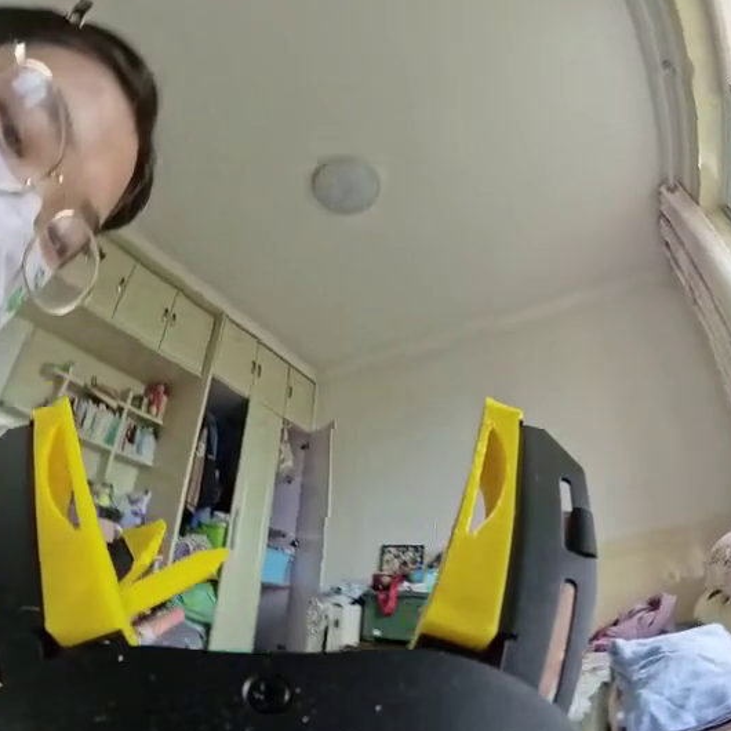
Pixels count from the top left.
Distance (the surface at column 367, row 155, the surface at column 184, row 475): 272 centimetres
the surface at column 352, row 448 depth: 401 centimetres
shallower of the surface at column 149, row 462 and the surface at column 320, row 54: the surface at column 320, row 54
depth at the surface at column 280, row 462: 390 centimetres
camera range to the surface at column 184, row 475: 276 centimetres
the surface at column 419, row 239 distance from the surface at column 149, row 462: 298 centimetres
